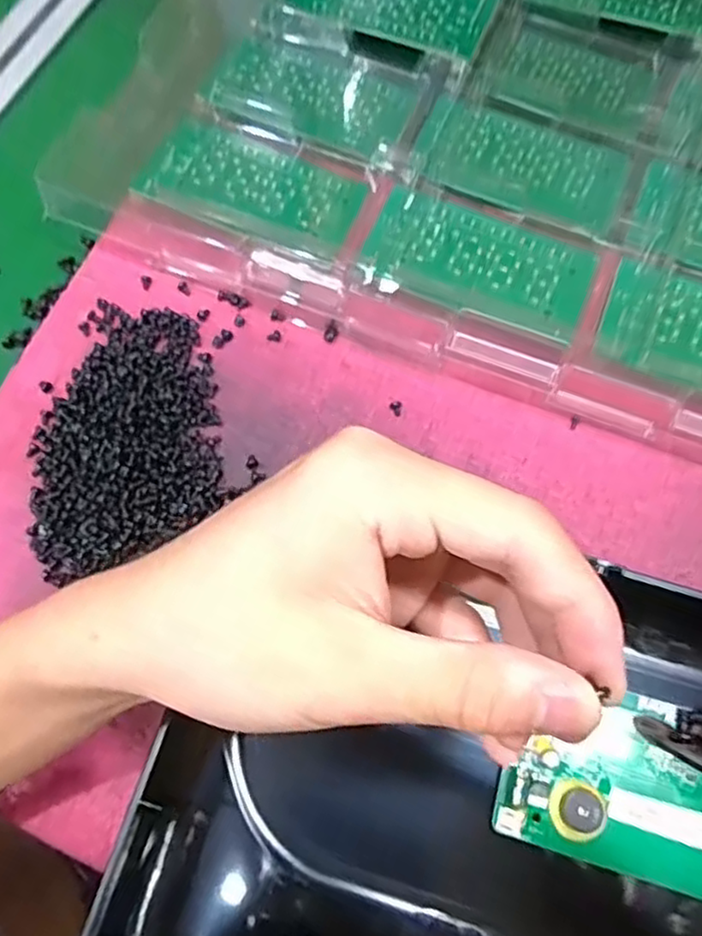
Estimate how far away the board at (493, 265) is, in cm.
33.0
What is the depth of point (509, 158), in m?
0.352
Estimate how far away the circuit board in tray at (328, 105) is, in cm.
36.7
